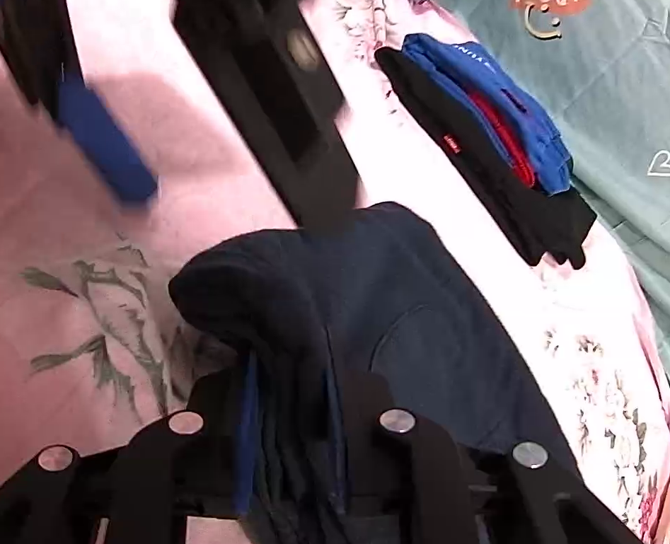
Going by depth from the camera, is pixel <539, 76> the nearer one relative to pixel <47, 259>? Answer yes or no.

No

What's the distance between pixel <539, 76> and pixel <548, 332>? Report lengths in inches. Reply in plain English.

Around 16.6 inches.

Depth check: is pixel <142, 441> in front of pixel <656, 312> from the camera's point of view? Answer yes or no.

Yes

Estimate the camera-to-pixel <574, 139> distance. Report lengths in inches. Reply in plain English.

Depth: 22.2 inches.

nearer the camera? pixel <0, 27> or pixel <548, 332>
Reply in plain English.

Pixel <0, 27> is in front.

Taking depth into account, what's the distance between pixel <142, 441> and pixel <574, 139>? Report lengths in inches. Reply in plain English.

Approximately 26.6 inches.

